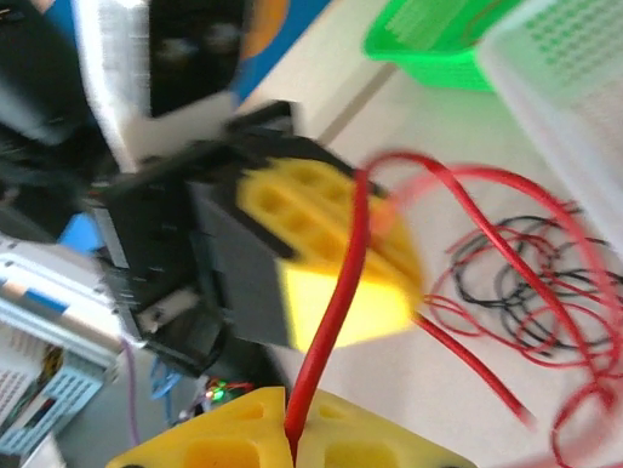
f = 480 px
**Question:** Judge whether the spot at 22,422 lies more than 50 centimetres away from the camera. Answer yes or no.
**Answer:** Yes

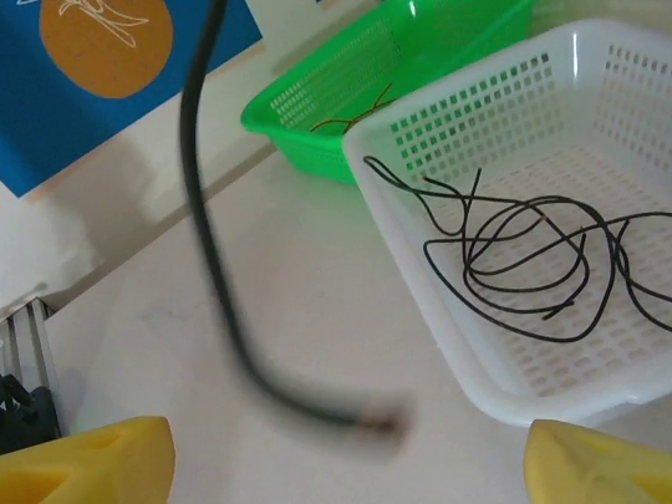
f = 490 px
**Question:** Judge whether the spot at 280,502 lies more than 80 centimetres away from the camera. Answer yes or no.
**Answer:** No

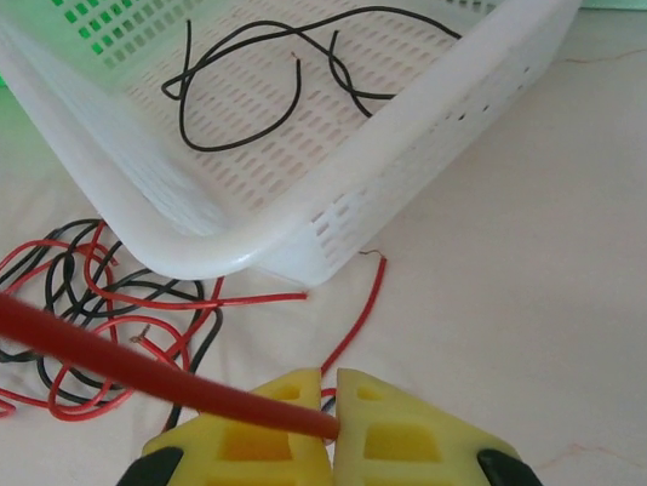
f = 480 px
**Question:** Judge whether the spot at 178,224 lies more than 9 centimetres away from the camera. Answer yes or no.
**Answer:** Yes

